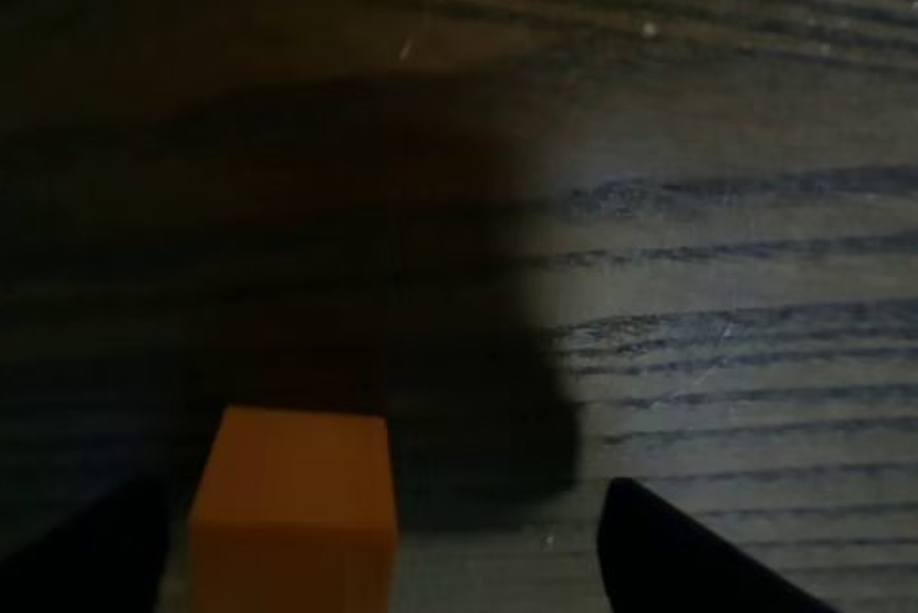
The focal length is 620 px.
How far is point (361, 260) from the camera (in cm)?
9.1
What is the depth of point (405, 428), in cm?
10.0
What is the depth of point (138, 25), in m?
0.079
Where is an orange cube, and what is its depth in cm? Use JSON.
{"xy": [292, 522], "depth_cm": 7.2}
